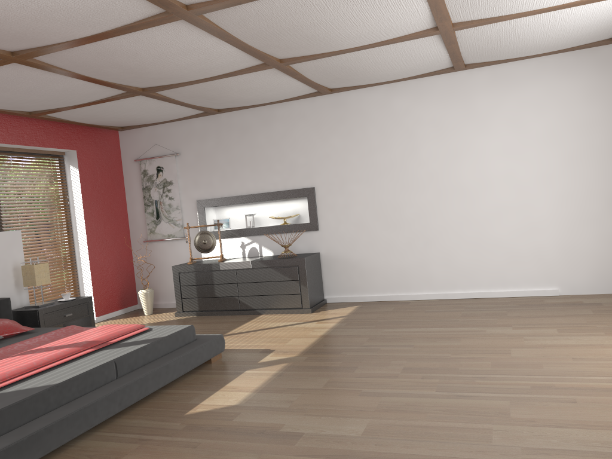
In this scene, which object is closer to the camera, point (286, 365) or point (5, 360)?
point (5, 360)

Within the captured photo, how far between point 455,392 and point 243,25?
2.63m

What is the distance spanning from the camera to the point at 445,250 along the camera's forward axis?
5.74m

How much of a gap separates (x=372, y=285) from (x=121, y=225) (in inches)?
135

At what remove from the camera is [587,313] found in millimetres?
4537

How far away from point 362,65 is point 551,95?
2.05 meters

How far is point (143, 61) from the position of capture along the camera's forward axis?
12.8ft

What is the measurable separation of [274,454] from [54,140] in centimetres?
498

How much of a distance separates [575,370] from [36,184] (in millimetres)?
5620

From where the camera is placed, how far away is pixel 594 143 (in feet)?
17.0

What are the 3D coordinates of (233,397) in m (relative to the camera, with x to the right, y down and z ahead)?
(-0.45, 1.05, 3.33)

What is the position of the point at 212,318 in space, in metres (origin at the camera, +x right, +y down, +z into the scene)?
(-1.05, 1.01, 5.97)

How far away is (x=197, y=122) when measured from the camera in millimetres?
6687

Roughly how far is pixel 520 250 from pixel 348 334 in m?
2.15

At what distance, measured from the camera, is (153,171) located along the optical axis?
6.95m

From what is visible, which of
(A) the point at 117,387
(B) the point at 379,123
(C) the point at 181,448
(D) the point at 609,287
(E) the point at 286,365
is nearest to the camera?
(C) the point at 181,448

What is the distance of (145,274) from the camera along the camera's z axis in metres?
7.13

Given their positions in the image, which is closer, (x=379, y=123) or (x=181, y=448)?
(x=181, y=448)

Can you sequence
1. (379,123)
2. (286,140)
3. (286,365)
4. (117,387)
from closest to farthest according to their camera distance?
(117,387), (286,365), (379,123), (286,140)

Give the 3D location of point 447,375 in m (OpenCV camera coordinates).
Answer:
(0.89, 0.92, 3.34)

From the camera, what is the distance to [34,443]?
255 cm

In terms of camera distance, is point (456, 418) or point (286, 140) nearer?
point (456, 418)

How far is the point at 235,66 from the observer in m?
4.40
